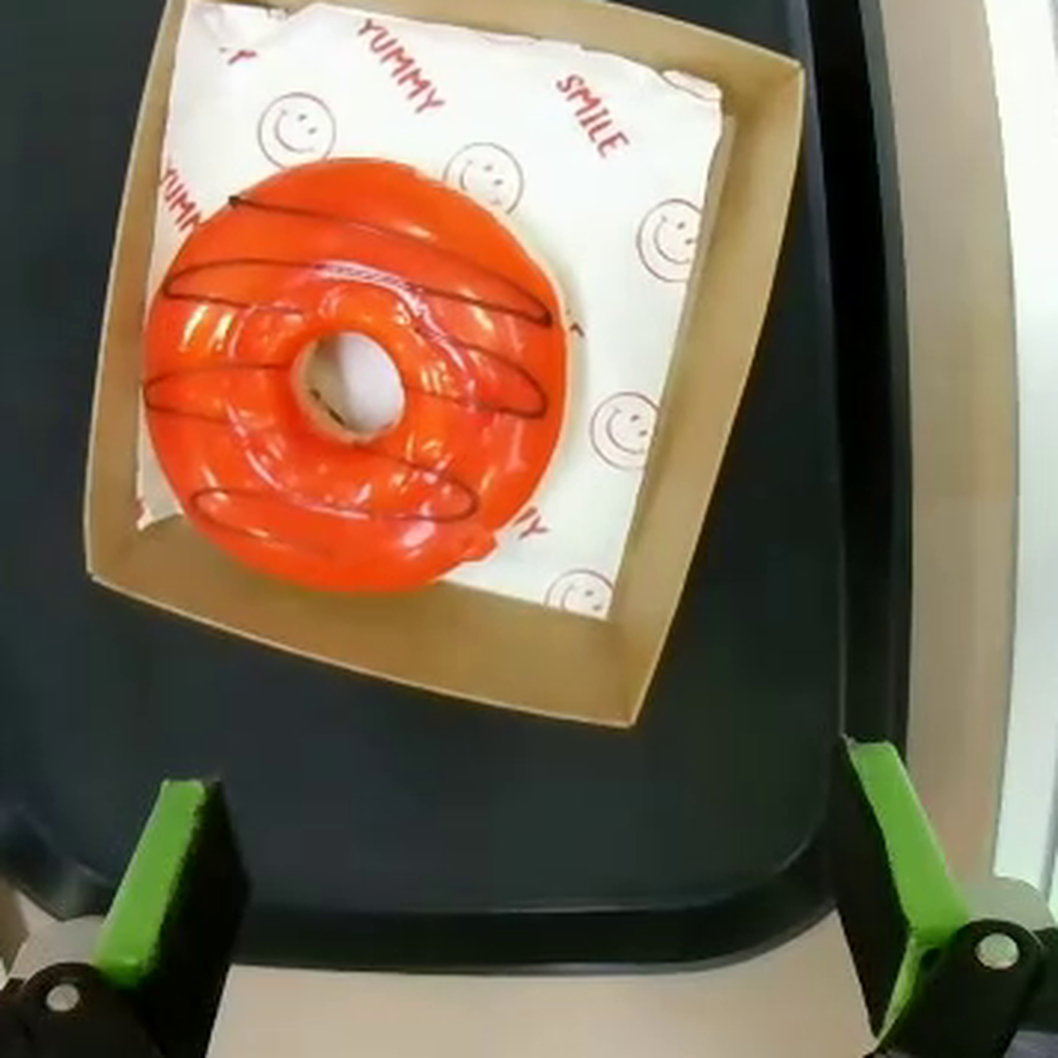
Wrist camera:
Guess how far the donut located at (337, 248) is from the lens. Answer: The donut located at (337, 248) sits about 211 millimetres away.
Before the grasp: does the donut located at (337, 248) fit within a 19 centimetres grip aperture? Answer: yep
